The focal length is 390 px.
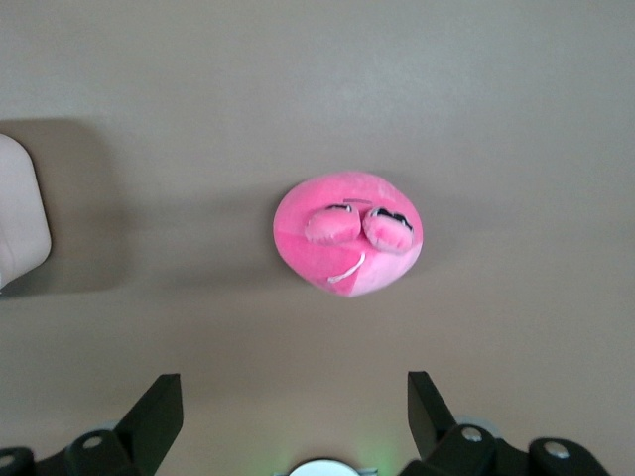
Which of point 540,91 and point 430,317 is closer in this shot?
point 540,91

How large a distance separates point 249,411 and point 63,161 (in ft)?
1.58

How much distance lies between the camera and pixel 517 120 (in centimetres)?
51.5

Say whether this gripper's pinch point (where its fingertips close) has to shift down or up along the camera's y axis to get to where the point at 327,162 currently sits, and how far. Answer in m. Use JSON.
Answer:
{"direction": "up", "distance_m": 0.167}

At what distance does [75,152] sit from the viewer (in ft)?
1.76

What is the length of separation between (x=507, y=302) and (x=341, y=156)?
0.34 metres

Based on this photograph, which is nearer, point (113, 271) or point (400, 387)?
point (113, 271)

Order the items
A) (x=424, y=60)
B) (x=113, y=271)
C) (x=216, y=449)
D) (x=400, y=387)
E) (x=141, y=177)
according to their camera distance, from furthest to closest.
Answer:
(x=216, y=449), (x=400, y=387), (x=113, y=271), (x=141, y=177), (x=424, y=60)

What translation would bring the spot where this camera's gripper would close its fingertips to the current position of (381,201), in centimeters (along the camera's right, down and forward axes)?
(8.2, -10.3, 28.1)

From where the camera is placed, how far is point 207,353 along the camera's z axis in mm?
616

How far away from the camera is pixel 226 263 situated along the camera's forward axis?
576 millimetres

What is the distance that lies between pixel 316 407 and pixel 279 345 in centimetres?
12.8

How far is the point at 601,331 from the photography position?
0.59 meters

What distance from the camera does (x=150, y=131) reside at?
0.53 meters

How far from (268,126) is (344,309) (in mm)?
292

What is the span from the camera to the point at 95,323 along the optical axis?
0.61 meters

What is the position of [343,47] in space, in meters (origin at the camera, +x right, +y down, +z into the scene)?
(0.031, -0.250, 0.496)

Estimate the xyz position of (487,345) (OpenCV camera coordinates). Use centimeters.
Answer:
(26.4, 16.7, 60.2)

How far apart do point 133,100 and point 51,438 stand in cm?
59.8

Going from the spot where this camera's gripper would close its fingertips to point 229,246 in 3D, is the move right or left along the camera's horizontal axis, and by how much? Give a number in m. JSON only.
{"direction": "left", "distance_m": 0.123}

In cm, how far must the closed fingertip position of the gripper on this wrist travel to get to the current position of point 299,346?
45.9

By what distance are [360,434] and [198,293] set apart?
1.191ft

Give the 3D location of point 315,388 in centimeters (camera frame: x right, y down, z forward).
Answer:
(-0.8, 24.4, 62.9)

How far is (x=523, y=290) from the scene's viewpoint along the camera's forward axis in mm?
577

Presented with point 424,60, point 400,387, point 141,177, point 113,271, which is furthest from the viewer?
point 400,387

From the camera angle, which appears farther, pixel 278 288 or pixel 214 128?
pixel 278 288

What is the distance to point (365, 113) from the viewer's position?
1.696ft
